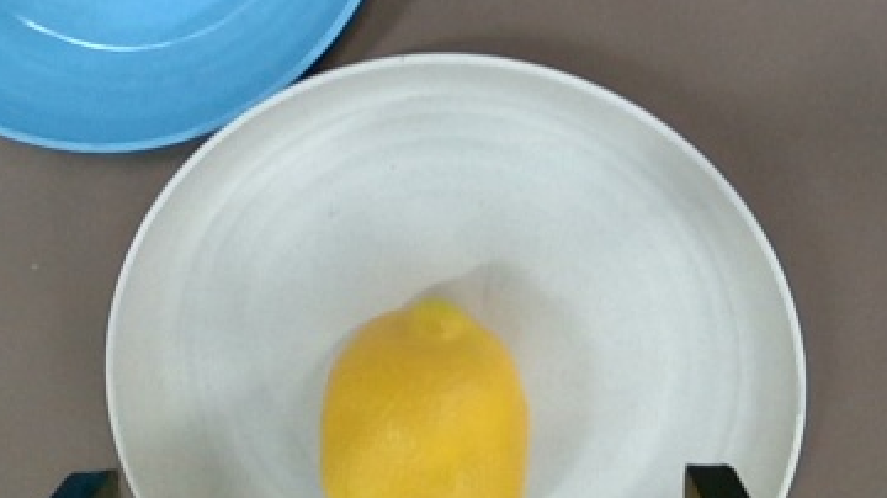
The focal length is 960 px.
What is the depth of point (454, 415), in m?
0.27
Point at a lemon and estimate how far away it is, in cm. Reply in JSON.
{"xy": [425, 437], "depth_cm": 26.3}
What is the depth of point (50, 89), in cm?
30.4
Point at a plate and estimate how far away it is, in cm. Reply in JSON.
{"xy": [659, 257], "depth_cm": 29.8}
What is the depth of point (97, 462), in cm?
35.0
